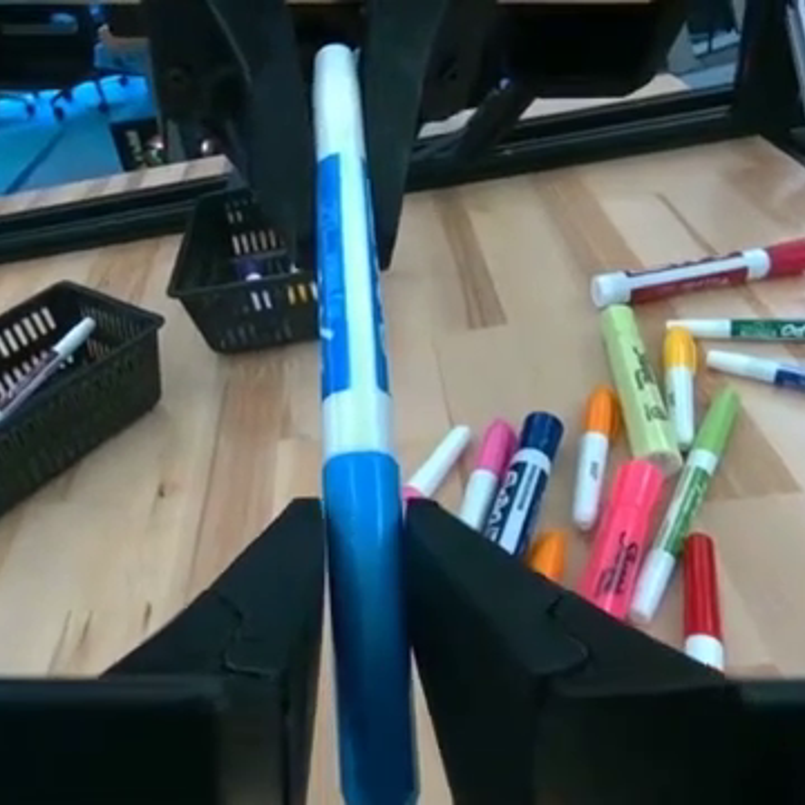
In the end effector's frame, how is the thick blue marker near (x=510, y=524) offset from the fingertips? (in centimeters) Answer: 7.2cm right, 8.4cm down, 15.6cm forward
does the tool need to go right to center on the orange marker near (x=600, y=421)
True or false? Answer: True
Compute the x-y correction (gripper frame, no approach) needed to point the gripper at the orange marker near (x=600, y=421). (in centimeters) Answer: 12.5cm right, 6.2cm down
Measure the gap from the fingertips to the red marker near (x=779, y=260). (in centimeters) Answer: Approximately 39.4cm
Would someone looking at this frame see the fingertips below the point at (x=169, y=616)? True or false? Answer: False
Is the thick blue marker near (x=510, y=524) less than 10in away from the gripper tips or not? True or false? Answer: True
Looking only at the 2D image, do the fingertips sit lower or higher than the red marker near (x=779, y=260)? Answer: Lower
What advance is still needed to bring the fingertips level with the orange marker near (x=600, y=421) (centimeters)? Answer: Approximately 21.1cm
